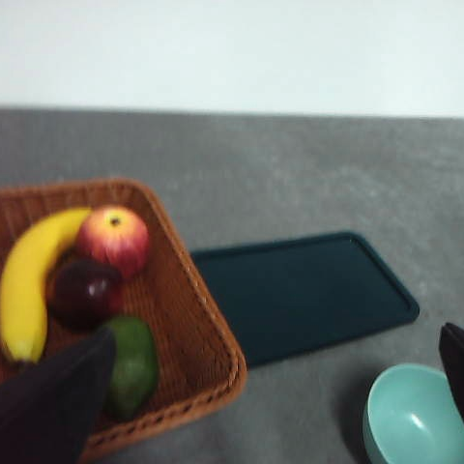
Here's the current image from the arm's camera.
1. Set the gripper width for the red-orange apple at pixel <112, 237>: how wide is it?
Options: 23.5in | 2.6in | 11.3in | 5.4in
2.6in
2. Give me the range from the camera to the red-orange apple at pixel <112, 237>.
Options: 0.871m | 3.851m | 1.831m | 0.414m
0.414m
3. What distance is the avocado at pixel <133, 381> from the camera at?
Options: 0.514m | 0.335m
0.335m
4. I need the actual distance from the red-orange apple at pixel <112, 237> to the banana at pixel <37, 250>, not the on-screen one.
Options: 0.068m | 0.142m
0.068m
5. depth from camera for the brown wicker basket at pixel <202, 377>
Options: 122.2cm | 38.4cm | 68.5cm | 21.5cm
38.4cm
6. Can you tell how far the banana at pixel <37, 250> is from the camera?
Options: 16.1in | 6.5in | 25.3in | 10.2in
16.1in
